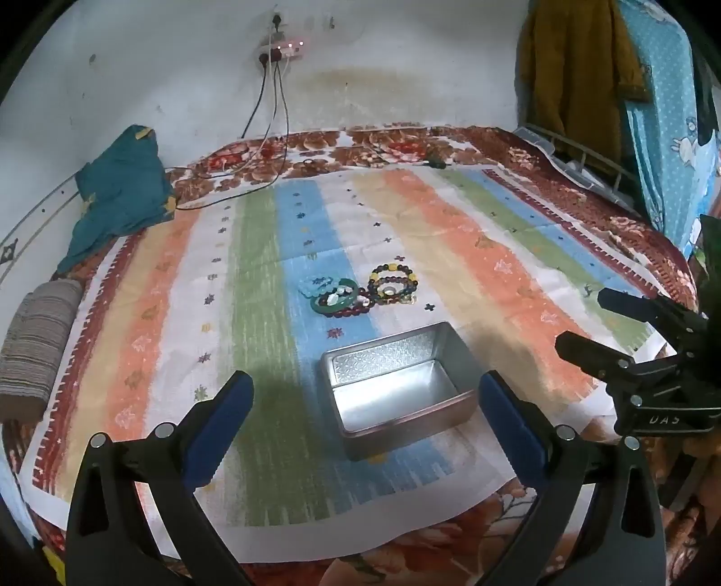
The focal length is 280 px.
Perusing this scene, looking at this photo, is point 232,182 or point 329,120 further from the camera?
point 329,120

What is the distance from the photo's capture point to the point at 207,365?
0.311 m

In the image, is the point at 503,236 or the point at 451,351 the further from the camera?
the point at 503,236

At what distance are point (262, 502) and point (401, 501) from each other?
0.129 metres

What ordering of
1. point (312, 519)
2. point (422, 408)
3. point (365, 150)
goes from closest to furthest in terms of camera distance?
point (312, 519)
point (422, 408)
point (365, 150)

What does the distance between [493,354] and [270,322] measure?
0.999 feet

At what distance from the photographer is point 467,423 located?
259mm

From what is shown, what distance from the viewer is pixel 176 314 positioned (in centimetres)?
37.5

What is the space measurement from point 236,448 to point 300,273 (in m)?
0.294

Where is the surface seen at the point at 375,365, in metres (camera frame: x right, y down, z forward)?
(0.011, 0.074, 0.297)

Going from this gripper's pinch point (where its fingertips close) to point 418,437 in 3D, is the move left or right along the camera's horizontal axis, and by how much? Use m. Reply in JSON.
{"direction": "right", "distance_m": 0.052}

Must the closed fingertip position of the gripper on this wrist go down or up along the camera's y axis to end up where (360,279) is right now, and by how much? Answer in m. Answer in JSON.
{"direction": "up", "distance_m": 0.063}

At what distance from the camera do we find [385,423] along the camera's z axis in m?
0.208

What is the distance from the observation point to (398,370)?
316 millimetres

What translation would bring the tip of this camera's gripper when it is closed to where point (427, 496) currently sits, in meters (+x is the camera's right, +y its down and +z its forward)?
(0.053, 0.134, 0.057)

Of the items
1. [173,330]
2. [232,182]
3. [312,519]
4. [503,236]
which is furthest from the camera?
[232,182]

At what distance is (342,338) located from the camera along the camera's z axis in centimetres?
35.6

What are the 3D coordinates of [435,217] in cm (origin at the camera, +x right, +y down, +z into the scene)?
(15.5, -17.8, 58.5)

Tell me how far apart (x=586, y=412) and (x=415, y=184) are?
0.687 m

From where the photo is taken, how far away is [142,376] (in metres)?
0.286

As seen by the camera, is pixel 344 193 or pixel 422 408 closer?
pixel 422 408

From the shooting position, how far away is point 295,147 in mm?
903

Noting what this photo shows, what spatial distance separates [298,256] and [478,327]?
32.5 centimetres

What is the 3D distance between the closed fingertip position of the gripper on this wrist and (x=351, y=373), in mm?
167

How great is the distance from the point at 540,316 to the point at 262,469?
1.421 ft

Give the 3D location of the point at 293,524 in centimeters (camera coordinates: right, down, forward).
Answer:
(-6.3, 19.8, 17.6)

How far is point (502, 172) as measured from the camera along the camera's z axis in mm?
892
